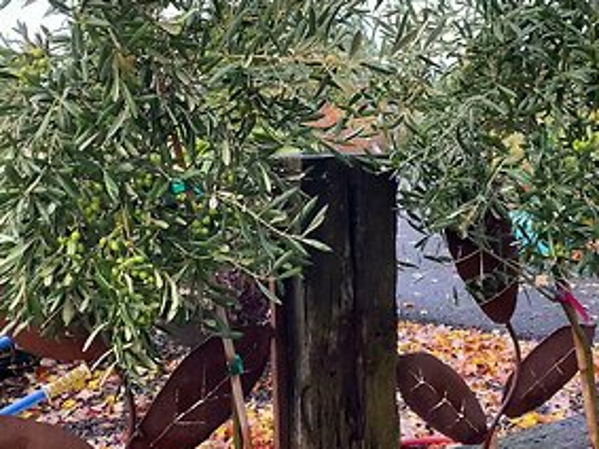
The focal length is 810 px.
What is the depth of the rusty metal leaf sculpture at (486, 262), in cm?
125.8
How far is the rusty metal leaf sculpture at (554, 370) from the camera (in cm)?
150.6
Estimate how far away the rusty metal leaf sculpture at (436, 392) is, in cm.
141.6
